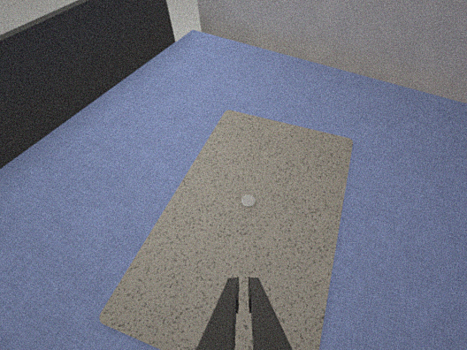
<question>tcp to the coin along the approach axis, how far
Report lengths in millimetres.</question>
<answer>Estimated 262 mm.</answer>
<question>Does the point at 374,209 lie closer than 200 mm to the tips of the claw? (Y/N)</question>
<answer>N</answer>
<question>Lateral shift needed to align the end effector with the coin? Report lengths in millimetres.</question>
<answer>Roughly 8 mm right.</answer>
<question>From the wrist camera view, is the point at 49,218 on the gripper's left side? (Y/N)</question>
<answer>Y</answer>
